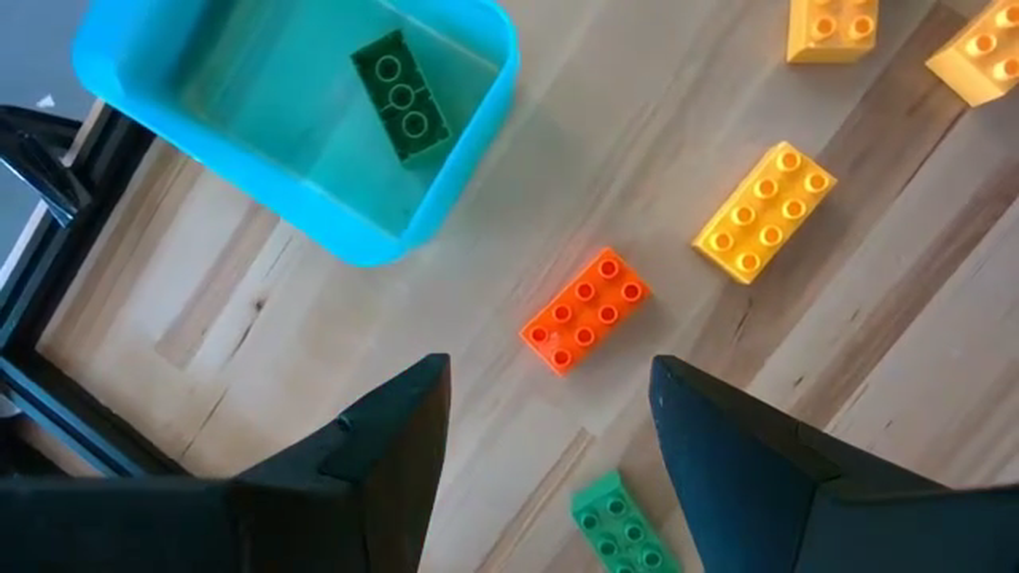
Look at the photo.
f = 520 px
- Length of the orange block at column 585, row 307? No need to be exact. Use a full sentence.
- At full length, the orange block at column 585, row 307 measures close to 0.06m.
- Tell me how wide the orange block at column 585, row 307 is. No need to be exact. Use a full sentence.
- The real width of the orange block at column 585, row 307 is roughly 0.03m.
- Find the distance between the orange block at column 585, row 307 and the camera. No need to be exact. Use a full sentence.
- Relative to the camera, the orange block at column 585, row 307 sits at a depth of 0.26m.
